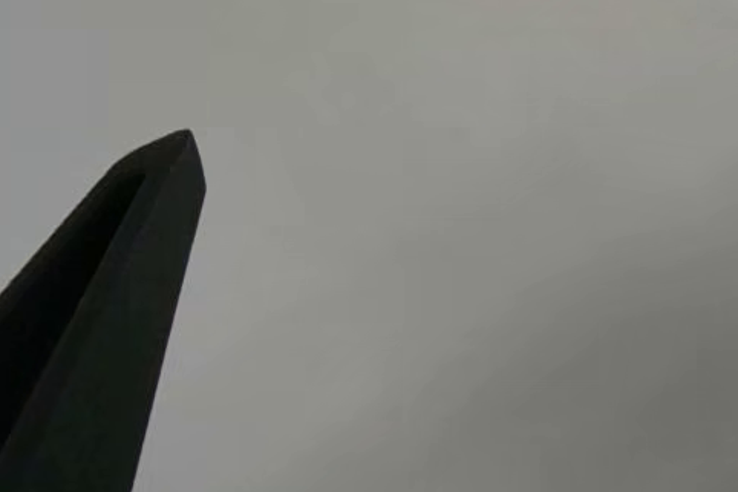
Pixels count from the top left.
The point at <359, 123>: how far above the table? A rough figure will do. Its height is 0 cm.
